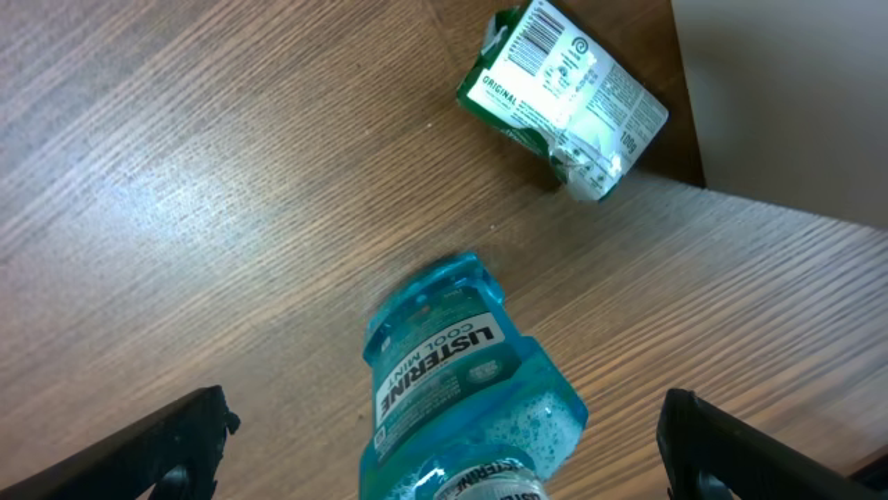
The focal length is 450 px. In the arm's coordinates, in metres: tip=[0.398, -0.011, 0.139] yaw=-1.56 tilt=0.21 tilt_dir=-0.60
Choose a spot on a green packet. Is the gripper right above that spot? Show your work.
Green packet: at (568, 97)
Going straight down, the gripper lands at: (409, 233)
Offset right in the picture ≈ 0.070 m
Offset up in the picture ≈ 0.068 m
Picture right, in the arm's axes = (cos(yaw), sin(yaw)) = (cos(-1.56), sin(-1.56)) = (0.011, -1.000)
Picture up, in the arm's axes = (-sin(yaw), cos(yaw)) = (1.000, 0.011)
Move = offset right × picture right + offset up × picture up = 0.070 × (0.011, -1.000) + 0.068 × (1.000, 0.011) = (0.069, -0.069) m
New position = tip + move = (0.398, -0.011) + (0.069, -0.069) = (0.467, -0.080) m
Length of the move = √(0.069² + (-0.069)²) = 0.098 m
Lined up (within 0.02 m)? 0.098 ≥ 0.02, so no
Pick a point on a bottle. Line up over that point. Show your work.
Bottle: at (451, 389)
Going straight down, the gripper lands at: (409, 233)
Offset right in the picture ≈ 0.008 m
Offset up in the picture ≈ -0.021 m
Picture right, in the arm's axes = (cos(yaw), sin(yaw)) = (cos(-1.56), sin(-1.56)) = (0.011, -1.000)
Picture up, in the arm's axes = (-sin(yaw), cos(yaw)) = (1.000, 0.011)
Move = offset right × picture right + offset up × picture up = 0.008 × (0.011, -1.000) + (-0.021) × (1.000, 0.011) = (-0.021, -0.008) m
New position = tip + move = (0.398, -0.011) + (-0.021, -0.008) = (0.377, -0.019) m
Length of the move = √((-0.021)² + (-0.008)²) = 0.022 m
Lined up before moving (within 0.02 m)? 0.022 ≥ 0.02, so no
